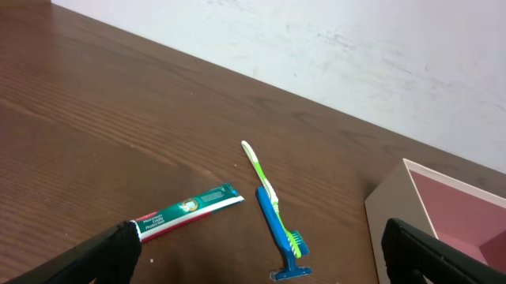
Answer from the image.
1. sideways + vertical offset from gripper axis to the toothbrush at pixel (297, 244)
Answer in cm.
4.6 centimeters to the right / 14.7 centimeters down
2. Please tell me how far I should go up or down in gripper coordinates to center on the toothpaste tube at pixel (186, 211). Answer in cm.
10.1 centimeters down
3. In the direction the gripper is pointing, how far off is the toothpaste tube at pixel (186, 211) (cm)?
12.7 centimeters
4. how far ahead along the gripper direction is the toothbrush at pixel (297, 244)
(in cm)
12.8 centimeters
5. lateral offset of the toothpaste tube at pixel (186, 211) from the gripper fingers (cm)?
6.7 centimeters to the left
